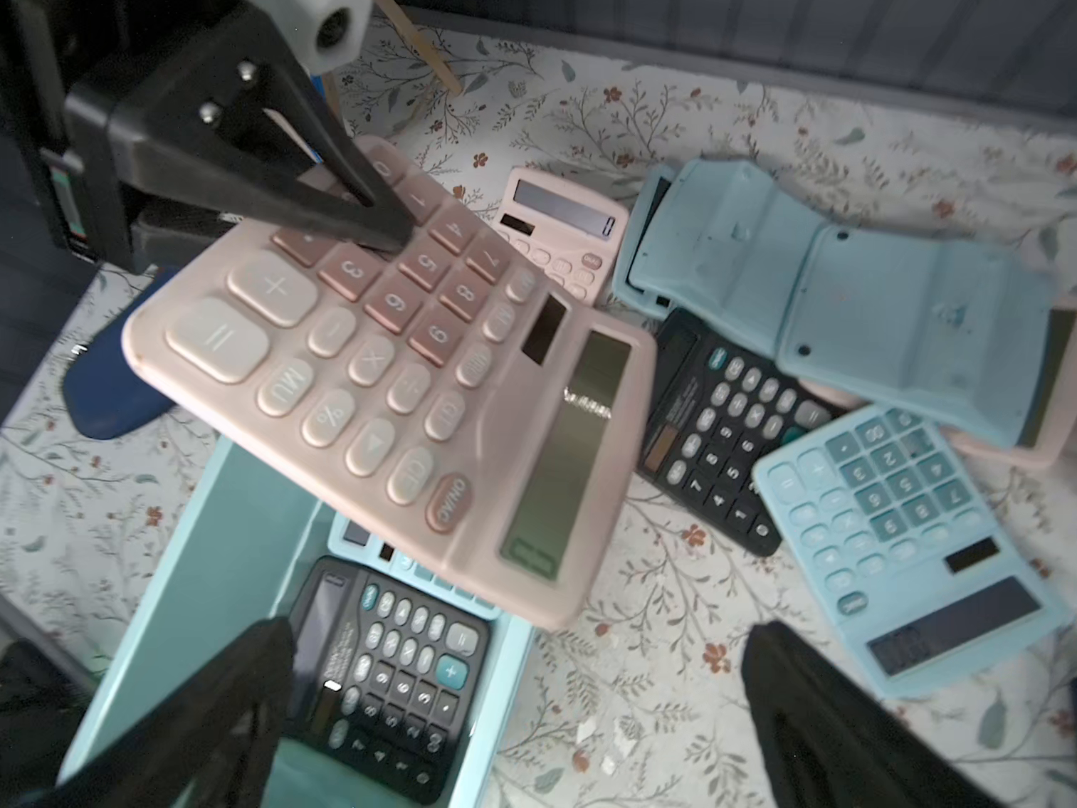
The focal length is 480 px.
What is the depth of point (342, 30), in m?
0.20
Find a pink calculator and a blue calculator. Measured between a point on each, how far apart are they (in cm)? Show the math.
Pink calculator: at (423, 382), depth ≈ 15.8 cm
Blue calculator: at (935, 601), depth ≈ 29.9 cm
Gap across the image ≈ 31.9 cm
Depth gap = 29.9 - 15.8 = 14.1 cm
Straight-line distance = √(gap across the image² + depth gap²) = √(31.9² + 14.1²) = 34.9 cm
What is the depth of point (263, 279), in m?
0.15
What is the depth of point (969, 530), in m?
0.30
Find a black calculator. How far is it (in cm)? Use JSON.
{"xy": [389, 658], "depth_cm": 35.4}
